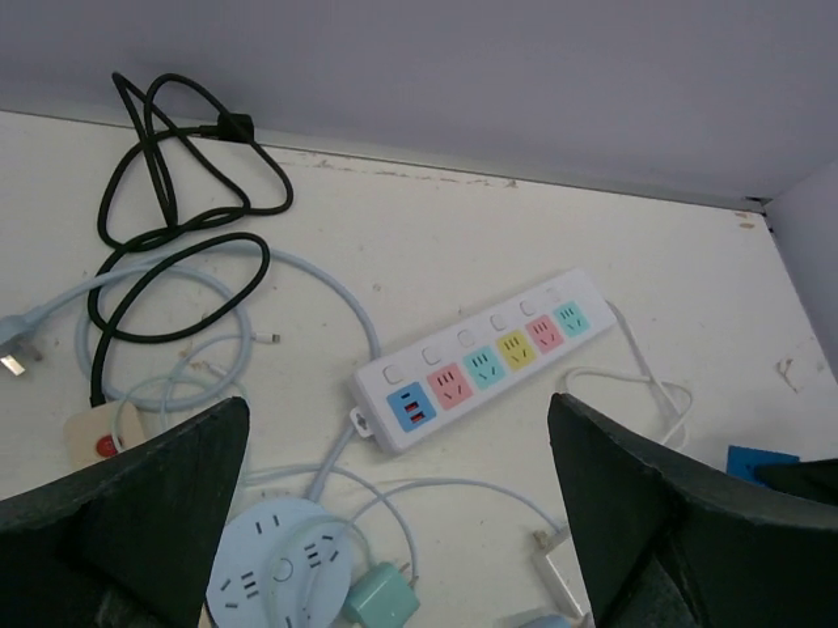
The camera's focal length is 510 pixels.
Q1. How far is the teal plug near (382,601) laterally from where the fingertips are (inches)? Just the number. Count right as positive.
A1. -0.9

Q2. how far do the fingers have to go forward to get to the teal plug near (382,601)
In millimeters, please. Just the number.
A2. 11

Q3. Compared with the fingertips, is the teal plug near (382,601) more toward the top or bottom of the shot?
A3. bottom

